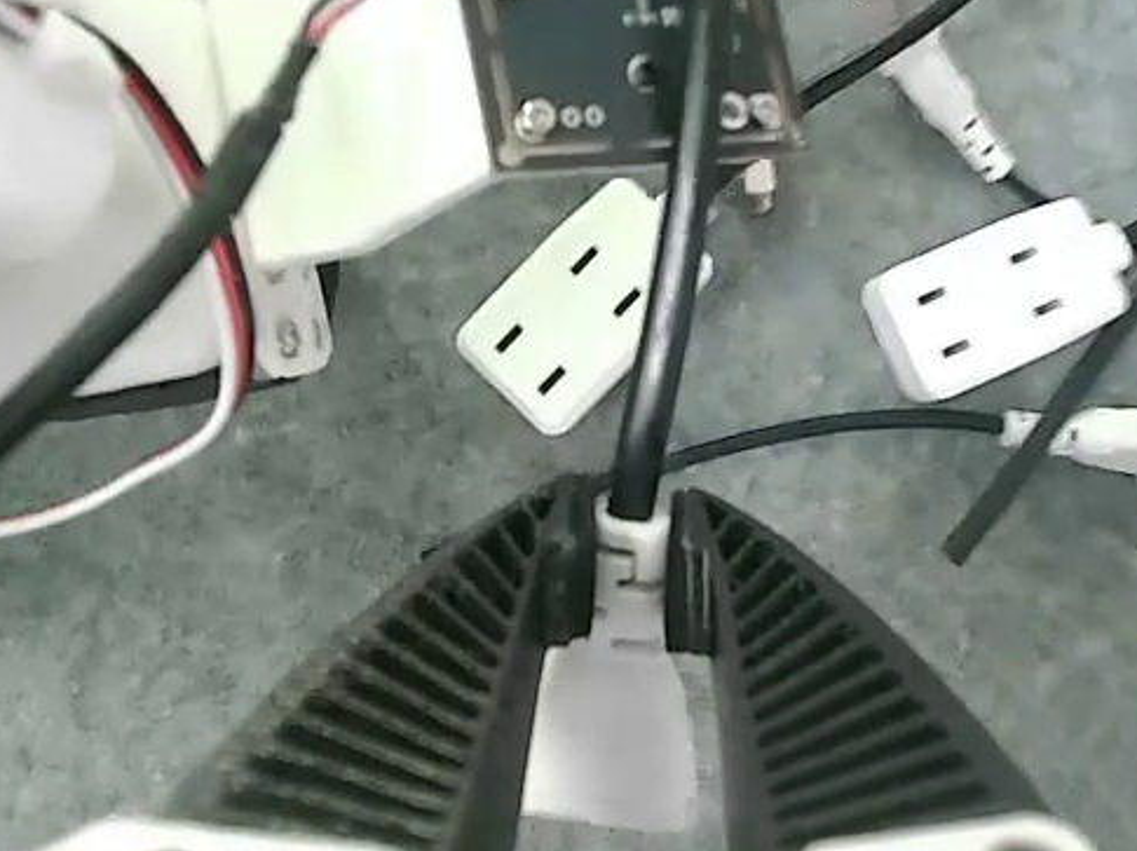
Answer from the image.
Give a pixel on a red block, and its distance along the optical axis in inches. not found
how wide would u say the longer white outlet block located at column 1004, row 303 is
No need to be exact. about 1 inch
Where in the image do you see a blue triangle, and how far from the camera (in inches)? blue triangle not visible
Locate a small white outlet block with one point. column 580, row 308
Find a loose white two-prong plug. Give the pixel, then the depth in inches. column 1131, row 439, 9 inches
